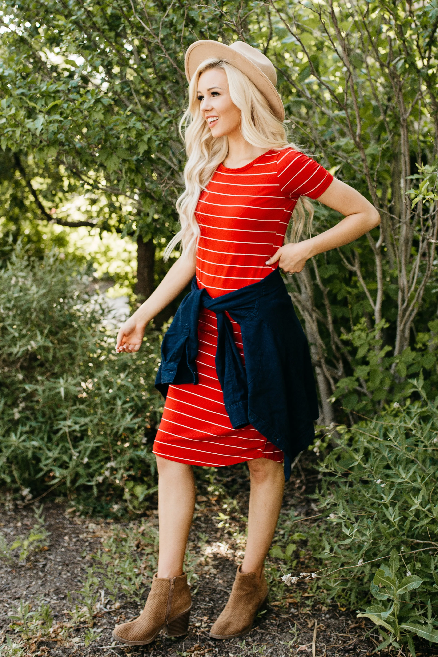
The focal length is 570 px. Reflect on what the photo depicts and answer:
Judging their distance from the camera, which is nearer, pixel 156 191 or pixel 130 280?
pixel 156 191

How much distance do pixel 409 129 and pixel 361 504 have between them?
2.00 m

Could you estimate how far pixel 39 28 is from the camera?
2.96m

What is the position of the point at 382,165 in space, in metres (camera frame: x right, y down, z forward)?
(0.84, -0.84, 2.94)

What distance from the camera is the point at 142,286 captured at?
12.7 feet

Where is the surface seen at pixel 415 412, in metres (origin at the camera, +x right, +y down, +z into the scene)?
(0.74, 0.32, 2.14)

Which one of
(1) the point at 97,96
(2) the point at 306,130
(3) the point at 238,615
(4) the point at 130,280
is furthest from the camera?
(4) the point at 130,280

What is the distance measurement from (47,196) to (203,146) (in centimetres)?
226

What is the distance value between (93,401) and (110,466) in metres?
0.35

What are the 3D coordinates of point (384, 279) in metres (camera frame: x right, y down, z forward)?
(0.87, -0.26, 3.00)

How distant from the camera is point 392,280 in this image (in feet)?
9.97

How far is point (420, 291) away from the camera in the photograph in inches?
103

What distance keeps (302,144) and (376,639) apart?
2157mm

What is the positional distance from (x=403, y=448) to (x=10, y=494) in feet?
6.56

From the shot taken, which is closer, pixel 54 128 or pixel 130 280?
pixel 54 128

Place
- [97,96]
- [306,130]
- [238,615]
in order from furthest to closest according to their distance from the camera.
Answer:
[306,130] > [97,96] > [238,615]

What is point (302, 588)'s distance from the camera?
2.21 metres

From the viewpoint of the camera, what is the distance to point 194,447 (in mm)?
1875

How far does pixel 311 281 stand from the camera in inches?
114

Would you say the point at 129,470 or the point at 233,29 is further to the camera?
the point at 129,470

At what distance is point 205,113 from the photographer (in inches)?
71.9

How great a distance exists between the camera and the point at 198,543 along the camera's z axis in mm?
2566

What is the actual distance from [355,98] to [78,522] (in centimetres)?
228
